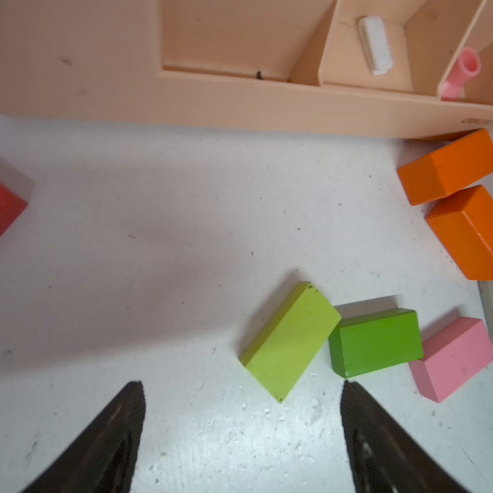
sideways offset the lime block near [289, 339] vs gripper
Measured sideways from the fingers, the position of the lime block near [289, 339] is 2.8 centimeters to the right.
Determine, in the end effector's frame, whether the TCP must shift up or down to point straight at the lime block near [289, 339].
In the end effector's frame, pointing straight at the lime block near [289, 339] requires the gripper to move down.
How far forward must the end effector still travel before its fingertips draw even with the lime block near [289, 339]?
Projected onto the approach axis, the distance from the fingertips to the lime block near [289, 339] comes to 5.5 centimeters.
